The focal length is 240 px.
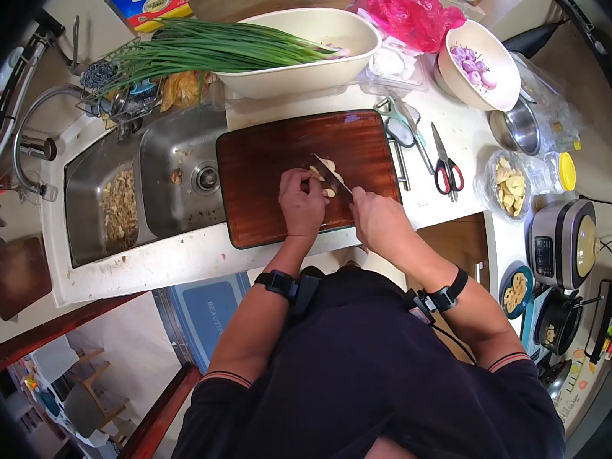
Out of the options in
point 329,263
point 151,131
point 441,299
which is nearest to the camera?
point 441,299

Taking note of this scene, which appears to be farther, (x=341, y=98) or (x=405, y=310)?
(x=341, y=98)

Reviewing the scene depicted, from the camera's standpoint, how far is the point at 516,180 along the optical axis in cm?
41.2

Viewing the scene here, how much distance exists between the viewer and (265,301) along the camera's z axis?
354 millimetres

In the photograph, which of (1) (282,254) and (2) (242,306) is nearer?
(2) (242,306)

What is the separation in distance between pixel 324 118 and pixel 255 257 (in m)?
0.337

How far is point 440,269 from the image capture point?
296mm

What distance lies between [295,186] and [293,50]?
0.245 m

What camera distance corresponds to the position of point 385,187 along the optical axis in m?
0.479

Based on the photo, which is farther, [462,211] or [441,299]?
[462,211]

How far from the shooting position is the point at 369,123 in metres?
0.473

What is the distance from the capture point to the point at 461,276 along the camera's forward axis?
0.952 feet

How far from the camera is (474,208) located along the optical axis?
0.507m

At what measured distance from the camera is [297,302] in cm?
37.3

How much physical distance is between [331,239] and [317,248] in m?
0.036

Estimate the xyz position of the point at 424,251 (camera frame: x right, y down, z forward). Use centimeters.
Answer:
(16.9, 3.1, 30.7)

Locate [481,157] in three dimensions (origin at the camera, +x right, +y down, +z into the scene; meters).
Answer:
(0.490, -0.207, 0.507)

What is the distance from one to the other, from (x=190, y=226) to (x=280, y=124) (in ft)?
1.335

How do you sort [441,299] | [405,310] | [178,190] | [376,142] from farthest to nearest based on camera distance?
1. [178,190]
2. [376,142]
3. [405,310]
4. [441,299]

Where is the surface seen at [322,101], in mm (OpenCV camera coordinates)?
(35, -292, 481)

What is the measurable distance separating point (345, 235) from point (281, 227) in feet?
0.445

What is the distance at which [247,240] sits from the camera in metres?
0.472

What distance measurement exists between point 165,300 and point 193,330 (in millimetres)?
276
